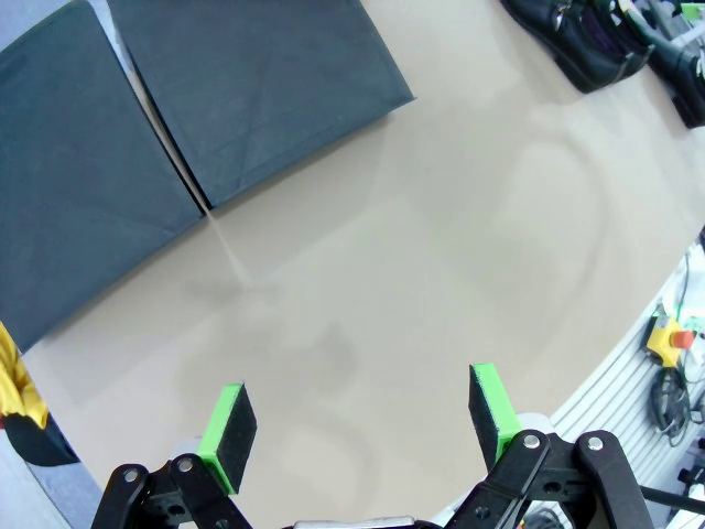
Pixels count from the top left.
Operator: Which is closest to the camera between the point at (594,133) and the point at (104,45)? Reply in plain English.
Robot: I'd say the point at (104,45).
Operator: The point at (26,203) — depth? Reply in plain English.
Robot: Maybe 249 millimeters.
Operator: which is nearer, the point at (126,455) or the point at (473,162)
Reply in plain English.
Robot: The point at (126,455) is in front.
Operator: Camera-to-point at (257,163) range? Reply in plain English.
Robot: Roughly 316 millimeters.
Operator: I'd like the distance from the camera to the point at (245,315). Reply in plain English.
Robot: It's 365 millimeters away.
